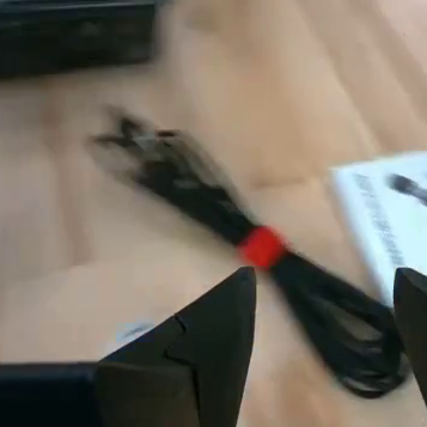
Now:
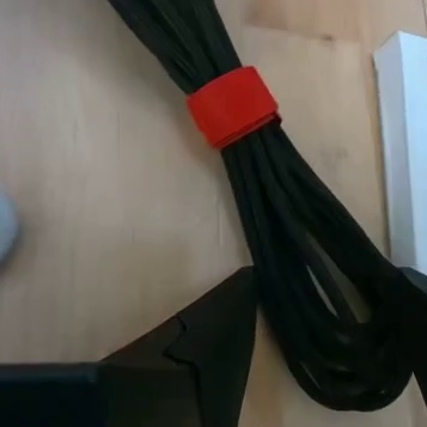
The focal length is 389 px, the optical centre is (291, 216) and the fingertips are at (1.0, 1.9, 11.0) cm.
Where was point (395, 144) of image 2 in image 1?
[354, 231]
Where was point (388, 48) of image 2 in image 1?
[332, 177]
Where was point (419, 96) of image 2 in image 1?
[357, 199]
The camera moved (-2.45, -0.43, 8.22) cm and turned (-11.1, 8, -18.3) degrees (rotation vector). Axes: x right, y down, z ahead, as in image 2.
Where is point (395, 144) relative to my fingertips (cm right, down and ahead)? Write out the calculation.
In image 1: (354, 231)
Lens distortion: small
Without the rotation = (354, 231) rotated by (11.1, -8, 18.3) degrees = (304, 167)
Disparity in x = 304 - 395 = -91 px
Pixels from centre = 304 - 291 = 13 px
Depth = (focal length * move right - pixels from centre * move ahead) / disparity = (389 * (-2.45) - 13 * 8.22) / (-91) = (-953.05 - 106.86) / (-91) = -1059.91 / (-91) = 11.6 cm
Right of the camera = (x - centre x) * depth / focal length = (395 - 291) * 11.6 / 389 = 3.1 cm
Down from the camera = (y - centre y) * depth / focal length = (144 - 216) * 11.6 / 389 = -2.1 cm
From the fingertips = (right, down, depth) - fingertips = (3.1, -2.1, 11.6) - (1.0, 1.9, 11.0) = (2.1, -4.0, 0.6) cm
Between the fingers? no
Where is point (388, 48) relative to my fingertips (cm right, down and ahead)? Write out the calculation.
In image 1: (332, 177)
Lens distortion: small
Without the rotation = (332, 177) rotated by (11.1, -8, 18.3) degrees = (301, 107)
Disparity in x = 301 - 388 = -87 px
Pixels from centre = 301 - 291 = 10 px
Depth = (focal length * move right - pixels from centre * move ahead) / disparity = (389 * (-2.45) - 10 * 8.22) / (-87) = (-953.05 - 82.2) / (-87) = -1035.25 / (-87) = 11.9 cm
Right of the camera = (x - centre x) * depth / focal length = (388 - 291) * 11.9 / 389 = 3.0 cm
Down from the camera = (y - centre y) * depth / focal length = (48 - 216) * 11.9 / 389 = -5.1 cm
From the fingertips = (right, down, depth) - fingertips = (3.0, -5.1, 11.9) - (1.0, 1.9, 11.0) = (2.0, -7.0, 0.9) cm
Between the fingers? no
